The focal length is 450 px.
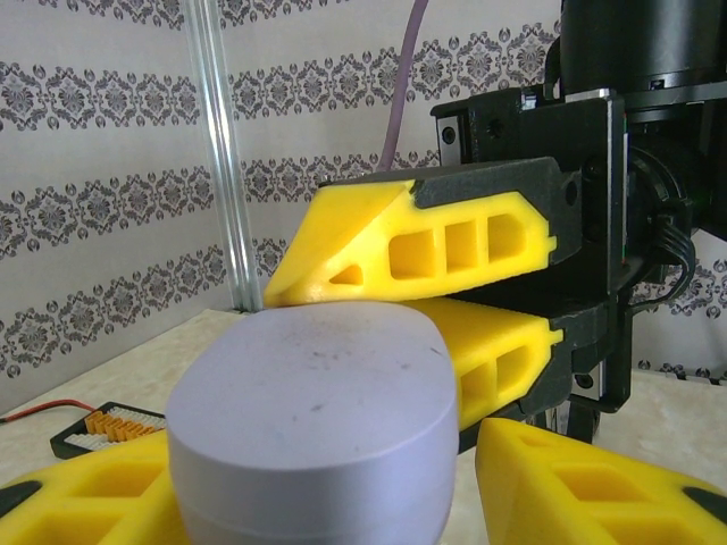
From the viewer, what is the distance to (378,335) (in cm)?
7.0

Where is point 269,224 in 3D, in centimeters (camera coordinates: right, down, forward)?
(-14.7, -8.9, 76.3)

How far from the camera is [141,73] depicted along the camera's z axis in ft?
2.025

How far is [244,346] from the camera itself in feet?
0.223

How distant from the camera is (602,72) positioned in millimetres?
166

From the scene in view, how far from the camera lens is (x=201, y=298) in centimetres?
74.7

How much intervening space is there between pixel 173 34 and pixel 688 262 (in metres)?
0.729

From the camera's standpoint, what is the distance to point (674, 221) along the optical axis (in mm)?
146

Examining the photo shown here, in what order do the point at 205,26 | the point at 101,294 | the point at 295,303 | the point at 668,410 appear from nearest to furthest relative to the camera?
the point at 295,303 < the point at 668,410 < the point at 101,294 < the point at 205,26

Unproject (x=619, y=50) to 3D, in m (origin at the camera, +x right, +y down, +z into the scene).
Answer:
(0.096, -0.082, 0.160)

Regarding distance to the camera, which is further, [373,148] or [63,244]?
[373,148]

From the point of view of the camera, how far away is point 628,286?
0.131 meters

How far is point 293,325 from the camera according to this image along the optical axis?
74mm

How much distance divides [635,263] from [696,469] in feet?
1.012

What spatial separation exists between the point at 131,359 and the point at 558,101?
24.37 inches

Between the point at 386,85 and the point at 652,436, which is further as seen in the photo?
the point at 386,85

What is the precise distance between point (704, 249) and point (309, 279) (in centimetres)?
56.3

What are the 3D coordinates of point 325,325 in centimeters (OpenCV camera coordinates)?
(-0.5, 0.8, 7.4)

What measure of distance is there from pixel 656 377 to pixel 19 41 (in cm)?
77.9

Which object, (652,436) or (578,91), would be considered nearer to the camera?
(578,91)

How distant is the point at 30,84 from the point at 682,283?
0.632 metres

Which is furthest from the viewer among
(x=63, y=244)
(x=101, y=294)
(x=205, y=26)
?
(x=205, y=26)

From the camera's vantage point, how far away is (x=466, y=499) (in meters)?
0.336
